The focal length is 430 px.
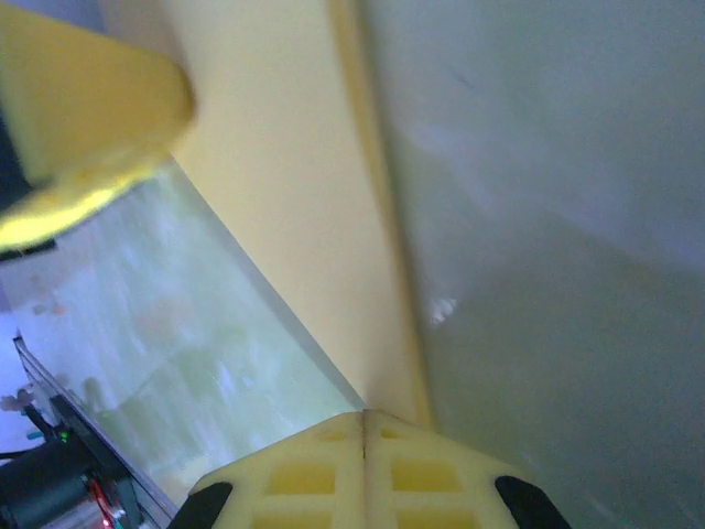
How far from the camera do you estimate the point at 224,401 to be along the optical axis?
0.495 ft

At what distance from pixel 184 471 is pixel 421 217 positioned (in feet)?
0.67

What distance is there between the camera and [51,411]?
491 millimetres

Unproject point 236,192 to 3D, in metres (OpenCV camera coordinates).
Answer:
(-0.030, -0.018, 0.106)

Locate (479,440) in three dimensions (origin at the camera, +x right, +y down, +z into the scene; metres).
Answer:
(0.022, 0.032, 0.077)

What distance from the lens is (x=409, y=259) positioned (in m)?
0.08

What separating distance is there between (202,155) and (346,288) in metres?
0.06

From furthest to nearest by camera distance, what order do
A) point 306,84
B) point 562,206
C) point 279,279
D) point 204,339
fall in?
1. point 204,339
2. point 279,279
3. point 306,84
4. point 562,206

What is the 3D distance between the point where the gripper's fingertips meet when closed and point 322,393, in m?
0.02

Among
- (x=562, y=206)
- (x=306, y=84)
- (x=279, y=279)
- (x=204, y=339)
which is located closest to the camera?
(x=562, y=206)

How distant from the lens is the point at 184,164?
0.392 ft

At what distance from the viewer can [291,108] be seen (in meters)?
0.08

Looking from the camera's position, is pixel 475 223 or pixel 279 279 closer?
pixel 475 223

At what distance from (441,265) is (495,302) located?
11 mm

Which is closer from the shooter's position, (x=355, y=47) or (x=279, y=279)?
(x=355, y=47)

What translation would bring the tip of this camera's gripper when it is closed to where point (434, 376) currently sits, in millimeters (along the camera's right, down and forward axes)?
(13, -16, -13)

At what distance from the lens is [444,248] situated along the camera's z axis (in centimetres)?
7.0

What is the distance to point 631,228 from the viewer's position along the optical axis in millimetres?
51

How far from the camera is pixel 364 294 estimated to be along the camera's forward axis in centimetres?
8.6

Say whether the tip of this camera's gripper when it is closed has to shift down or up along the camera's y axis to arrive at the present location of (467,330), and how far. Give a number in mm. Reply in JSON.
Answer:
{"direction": "up", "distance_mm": 26}

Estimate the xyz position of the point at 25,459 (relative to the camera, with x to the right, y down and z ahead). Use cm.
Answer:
(-27.2, 16.0, 35.0)

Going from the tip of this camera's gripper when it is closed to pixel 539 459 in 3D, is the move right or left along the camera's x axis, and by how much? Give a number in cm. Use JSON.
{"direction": "right", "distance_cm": 2.8}

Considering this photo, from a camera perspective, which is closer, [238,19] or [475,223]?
[475,223]

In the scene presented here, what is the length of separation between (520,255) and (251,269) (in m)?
0.07

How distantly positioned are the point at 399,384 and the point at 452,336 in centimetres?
1.9

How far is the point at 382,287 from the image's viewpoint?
0.08m

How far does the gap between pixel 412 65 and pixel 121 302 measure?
0.608ft
